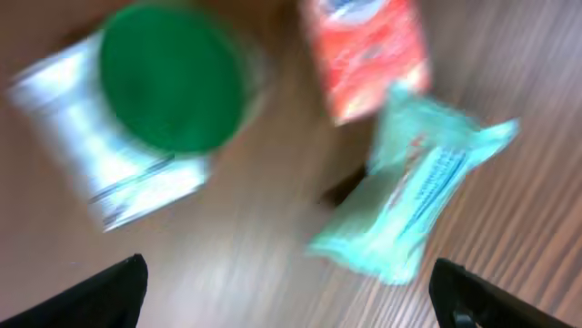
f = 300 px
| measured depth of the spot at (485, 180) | 20cm |
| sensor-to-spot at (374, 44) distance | 18cm |
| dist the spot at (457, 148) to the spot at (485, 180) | 6cm |
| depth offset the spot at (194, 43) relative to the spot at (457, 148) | -4cm |
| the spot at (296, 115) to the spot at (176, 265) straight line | 16cm |
